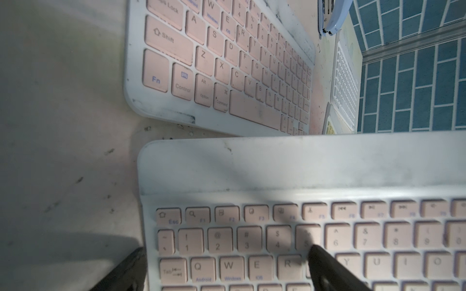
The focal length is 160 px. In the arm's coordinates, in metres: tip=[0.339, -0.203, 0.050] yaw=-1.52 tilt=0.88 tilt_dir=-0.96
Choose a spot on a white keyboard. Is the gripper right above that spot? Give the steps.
White keyboard: pixel (219, 69)
Spot straight below the gripper: (228, 247)
Offset right in the picture ≈ 0.019 m (as if seen from straight overhead; perspective puts the point's pixel left of the landing spot)
Offset up in the picture ≈ 0.110 m
Picture right, in the arm's axes = (cos(yaw), sin(yaw)) = (cos(-1.52), sin(-1.52)) = (0.051, -0.999)
Picture up, in the arm's axes = (-sin(yaw), cos(yaw)) = (0.999, 0.051)
Move = offset right × picture right + offset up × picture up = 0.019 × (0.051, -0.999) + 0.110 × (0.999, 0.051) = (0.111, -0.013) m
Goal = tip + move = (0.339, -0.203) + (0.111, -0.013) = (0.450, -0.216) m
Length of the move = √(0.111² + (-0.013)²) = 0.112 m
Lined up (within 0.02 m)? 0.112 ≥ 0.02, so no
